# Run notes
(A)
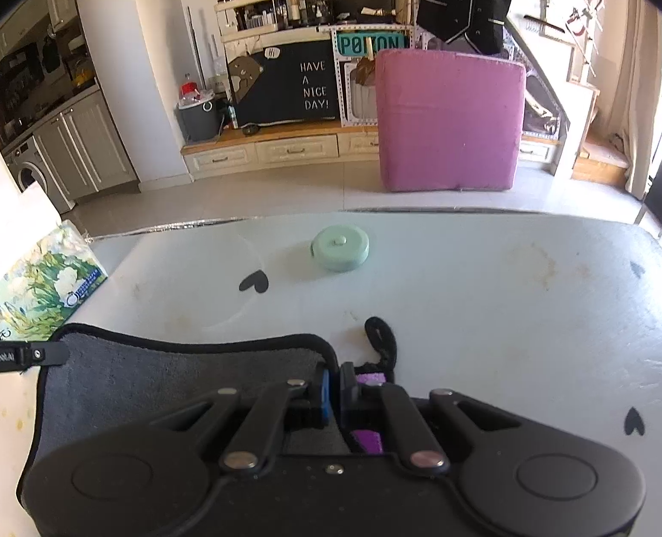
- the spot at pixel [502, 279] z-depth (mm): 249
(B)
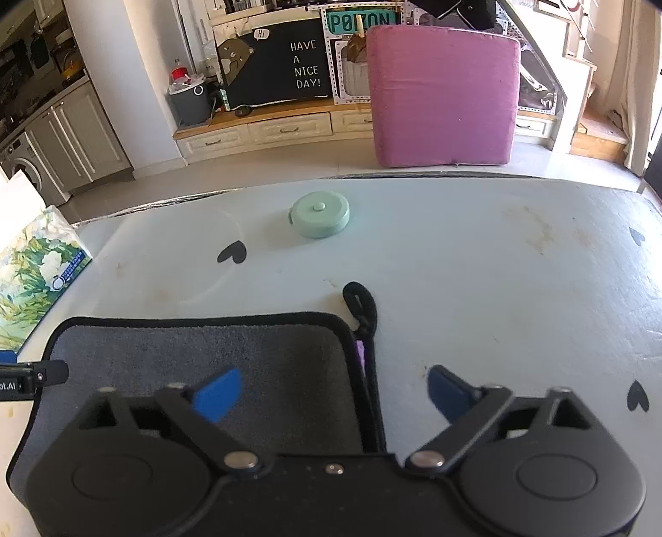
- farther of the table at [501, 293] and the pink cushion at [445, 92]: pink cushion
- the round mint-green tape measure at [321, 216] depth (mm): 261
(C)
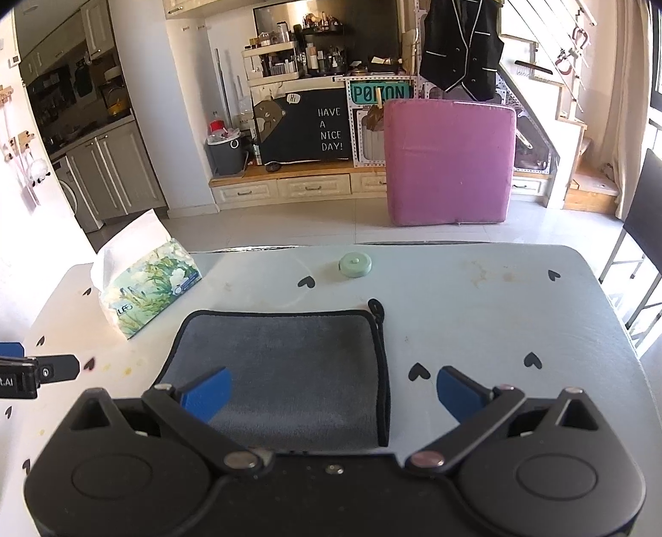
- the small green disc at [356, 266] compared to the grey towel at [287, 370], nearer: grey towel
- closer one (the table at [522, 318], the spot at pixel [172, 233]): table at [522, 318]
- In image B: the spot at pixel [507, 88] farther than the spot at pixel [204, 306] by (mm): 966
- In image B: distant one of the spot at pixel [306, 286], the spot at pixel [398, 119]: spot at pixel [398, 119]
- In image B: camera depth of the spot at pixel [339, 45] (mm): 1302
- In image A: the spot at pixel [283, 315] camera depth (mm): 248
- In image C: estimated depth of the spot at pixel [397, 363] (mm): 370
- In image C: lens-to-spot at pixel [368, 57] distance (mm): 1756
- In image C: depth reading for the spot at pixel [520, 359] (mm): 346
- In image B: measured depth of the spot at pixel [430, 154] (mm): 1477
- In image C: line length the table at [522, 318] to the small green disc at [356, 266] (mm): 267
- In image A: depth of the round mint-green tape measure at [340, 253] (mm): 271
